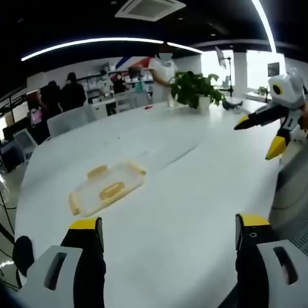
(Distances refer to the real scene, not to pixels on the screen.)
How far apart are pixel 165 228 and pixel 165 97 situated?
1671mm

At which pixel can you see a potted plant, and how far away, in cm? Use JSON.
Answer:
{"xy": [195, 89], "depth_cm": 72.2}

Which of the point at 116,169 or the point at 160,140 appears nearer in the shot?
the point at 116,169

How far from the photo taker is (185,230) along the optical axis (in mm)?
192

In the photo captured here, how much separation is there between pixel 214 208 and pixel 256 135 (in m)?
0.442

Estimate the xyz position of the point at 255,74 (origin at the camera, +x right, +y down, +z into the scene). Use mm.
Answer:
(3762, -3081, 3436)

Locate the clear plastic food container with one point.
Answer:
(106,187)

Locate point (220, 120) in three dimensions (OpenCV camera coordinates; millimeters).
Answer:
(361, -186, 663)

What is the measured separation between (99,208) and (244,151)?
1.435 feet

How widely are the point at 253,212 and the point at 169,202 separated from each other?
0.542 feet

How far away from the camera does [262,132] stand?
1.562 feet

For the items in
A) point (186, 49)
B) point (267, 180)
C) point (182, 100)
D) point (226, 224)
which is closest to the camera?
point (226, 224)

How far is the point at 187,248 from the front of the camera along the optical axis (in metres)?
0.164

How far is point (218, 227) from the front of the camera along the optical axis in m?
0.181

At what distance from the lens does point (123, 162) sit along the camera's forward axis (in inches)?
15.14

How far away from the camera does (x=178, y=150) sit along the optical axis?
0.424m

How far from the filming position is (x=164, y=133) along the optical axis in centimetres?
56.3

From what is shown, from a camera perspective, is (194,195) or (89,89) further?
(89,89)

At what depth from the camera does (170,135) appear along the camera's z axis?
0.534 m
